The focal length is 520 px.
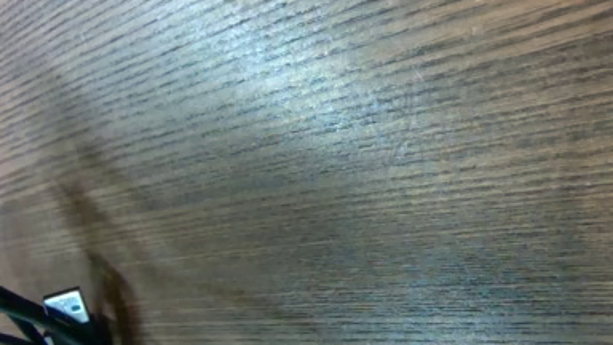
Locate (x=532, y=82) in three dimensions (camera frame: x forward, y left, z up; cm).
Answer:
(10.0, -4.6, 1.8)

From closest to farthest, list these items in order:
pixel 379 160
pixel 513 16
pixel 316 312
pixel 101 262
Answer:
pixel 513 16 → pixel 379 160 → pixel 316 312 → pixel 101 262

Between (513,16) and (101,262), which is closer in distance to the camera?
(513,16)

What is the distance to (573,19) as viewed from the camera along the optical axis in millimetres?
93

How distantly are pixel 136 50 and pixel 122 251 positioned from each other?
2.77 inches

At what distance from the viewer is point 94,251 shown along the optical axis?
196mm

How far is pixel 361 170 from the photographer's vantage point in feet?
0.415

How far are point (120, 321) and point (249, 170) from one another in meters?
0.093

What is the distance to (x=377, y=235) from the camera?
12.9cm

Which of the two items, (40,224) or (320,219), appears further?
(40,224)

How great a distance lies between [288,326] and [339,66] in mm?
78

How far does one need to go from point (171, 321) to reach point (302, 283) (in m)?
0.061

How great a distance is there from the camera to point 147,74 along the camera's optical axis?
0.518 feet

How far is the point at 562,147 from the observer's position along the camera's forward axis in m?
0.099

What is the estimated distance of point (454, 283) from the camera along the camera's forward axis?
0.121 metres

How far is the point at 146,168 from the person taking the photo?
0.169m

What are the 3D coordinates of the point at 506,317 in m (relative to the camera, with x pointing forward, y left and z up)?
(0.115, -0.047, -0.034)

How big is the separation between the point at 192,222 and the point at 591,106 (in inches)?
4.61

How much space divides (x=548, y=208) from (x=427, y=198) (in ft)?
0.090

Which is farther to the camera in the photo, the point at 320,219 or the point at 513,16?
the point at 320,219

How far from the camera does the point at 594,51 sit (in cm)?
9.2

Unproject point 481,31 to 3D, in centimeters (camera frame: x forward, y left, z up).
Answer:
(10.3, -3.6, 2.9)

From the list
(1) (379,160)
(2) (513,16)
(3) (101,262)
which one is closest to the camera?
(2) (513,16)
